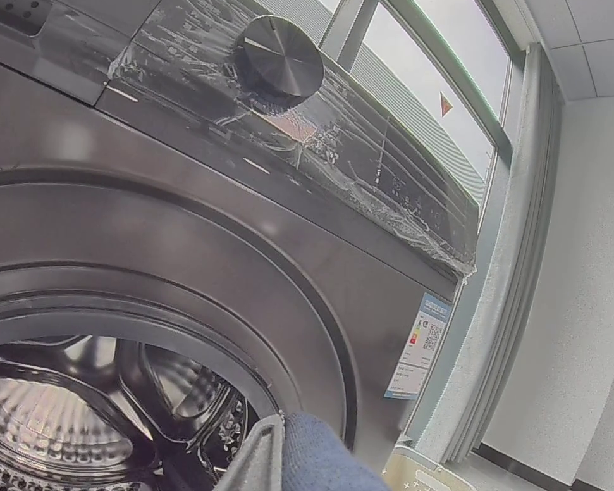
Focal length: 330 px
1. Could you estimate how far point x=473, y=433 is from the camera? Give it in inches. A rough figure will do. Tell me briefly.
66 inches from the camera.
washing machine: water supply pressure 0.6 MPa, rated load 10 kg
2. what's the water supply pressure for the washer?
the water supply pressure is 0.6 MPa.
3. If I'm looking through this camera, how far away is point x=349, y=97? Give it in inches. A rough figure will do. Tell me briefly.
Looks like 9 inches.
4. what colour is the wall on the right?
the wall is white.
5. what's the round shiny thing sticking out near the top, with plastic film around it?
it's the control knob of a washing machine.
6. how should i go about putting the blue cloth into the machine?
move it in gently through the round opening, and keep it from snagging on the rim.
7. Of point x=341, y=80 and the drum near x=55, y=452, which lies nearer to the camera? Tell me briefly.
That would be point x=341, y=80.
